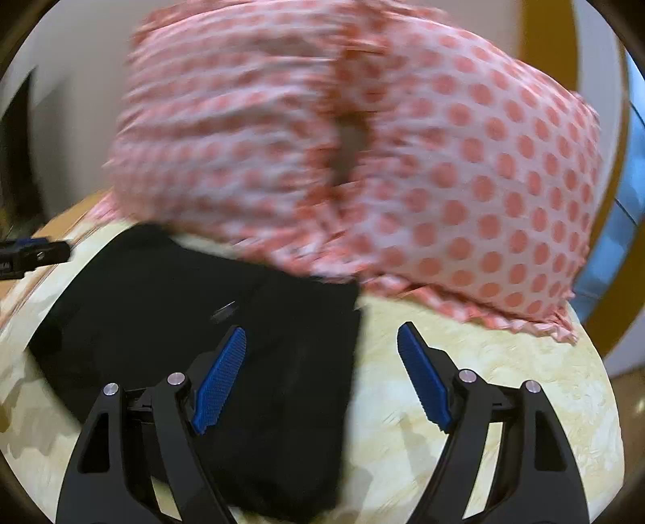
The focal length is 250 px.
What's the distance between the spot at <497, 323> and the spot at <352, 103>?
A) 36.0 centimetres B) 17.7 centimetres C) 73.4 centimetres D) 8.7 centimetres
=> A) 36.0 centimetres
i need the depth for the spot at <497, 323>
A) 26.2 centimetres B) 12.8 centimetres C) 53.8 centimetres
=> A) 26.2 centimetres
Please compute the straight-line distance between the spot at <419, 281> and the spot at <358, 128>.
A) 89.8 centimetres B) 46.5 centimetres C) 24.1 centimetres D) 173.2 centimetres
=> C) 24.1 centimetres
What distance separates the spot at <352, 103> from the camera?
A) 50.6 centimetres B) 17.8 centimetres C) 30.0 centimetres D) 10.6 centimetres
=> C) 30.0 centimetres
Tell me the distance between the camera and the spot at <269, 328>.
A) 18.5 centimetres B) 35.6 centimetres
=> A) 18.5 centimetres
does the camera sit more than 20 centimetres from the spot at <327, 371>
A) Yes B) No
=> B) No
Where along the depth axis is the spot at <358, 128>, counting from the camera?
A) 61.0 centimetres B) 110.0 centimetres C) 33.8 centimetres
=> C) 33.8 centimetres
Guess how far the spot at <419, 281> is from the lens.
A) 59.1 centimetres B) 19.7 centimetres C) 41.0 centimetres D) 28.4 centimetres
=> D) 28.4 centimetres
